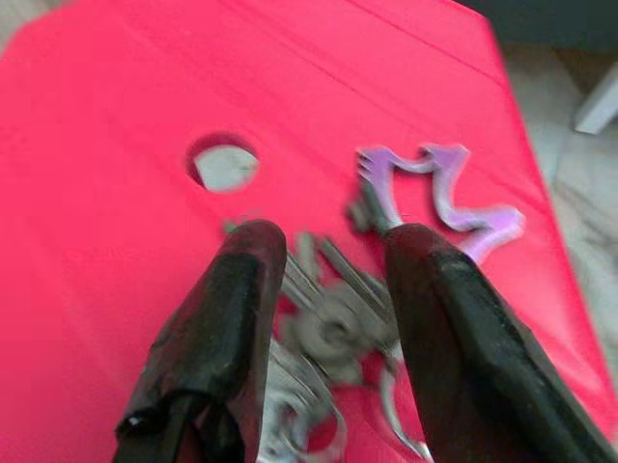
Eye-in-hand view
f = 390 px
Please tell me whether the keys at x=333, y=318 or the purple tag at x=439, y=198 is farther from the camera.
The purple tag.
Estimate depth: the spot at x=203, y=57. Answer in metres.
~0.197 m.
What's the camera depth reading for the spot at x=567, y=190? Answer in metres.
~0.700 m.
